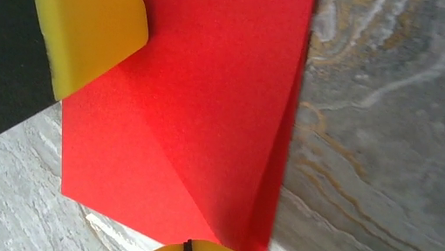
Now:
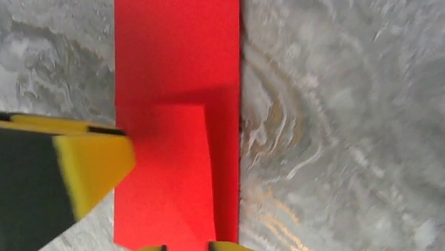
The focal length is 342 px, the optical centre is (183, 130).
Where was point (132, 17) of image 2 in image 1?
out of view
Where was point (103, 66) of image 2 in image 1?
out of view
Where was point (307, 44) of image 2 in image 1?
out of view
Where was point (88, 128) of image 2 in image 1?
moved
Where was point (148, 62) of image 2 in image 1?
out of view
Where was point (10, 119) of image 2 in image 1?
out of view
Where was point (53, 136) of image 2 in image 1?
moved
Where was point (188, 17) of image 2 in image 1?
out of view
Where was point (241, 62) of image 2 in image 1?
out of view
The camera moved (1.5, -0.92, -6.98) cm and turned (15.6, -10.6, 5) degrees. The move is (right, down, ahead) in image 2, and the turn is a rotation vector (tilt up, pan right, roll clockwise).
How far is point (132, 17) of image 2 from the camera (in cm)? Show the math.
In image 1: out of view, so can't triangulate
Depth ≈ 20.7 cm
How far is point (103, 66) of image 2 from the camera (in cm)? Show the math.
In image 1: out of view, so can't triangulate
Depth ≈ 22.9 cm
